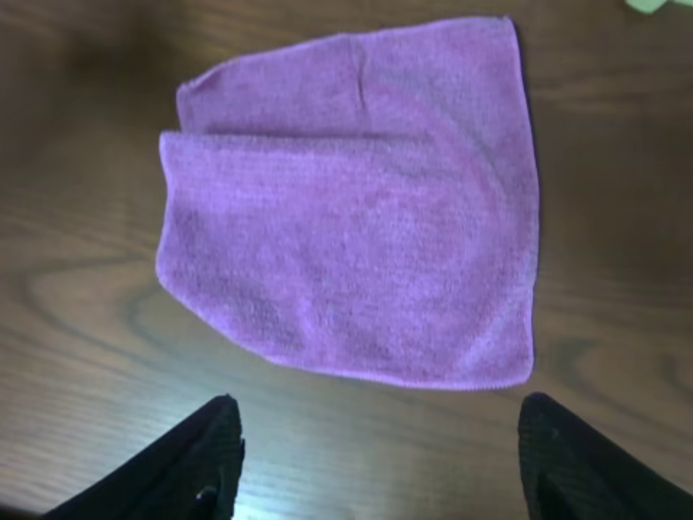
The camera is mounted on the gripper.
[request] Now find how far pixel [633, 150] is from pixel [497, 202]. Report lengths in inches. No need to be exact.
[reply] roughly 5 in
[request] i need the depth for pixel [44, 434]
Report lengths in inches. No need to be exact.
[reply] Looks like 14 in.
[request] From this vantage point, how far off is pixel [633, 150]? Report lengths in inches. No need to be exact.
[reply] 14 in from the camera.
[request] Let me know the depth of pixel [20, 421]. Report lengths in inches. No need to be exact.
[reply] Looks like 15 in.
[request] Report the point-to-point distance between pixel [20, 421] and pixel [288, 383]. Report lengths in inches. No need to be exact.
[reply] Around 8 in.
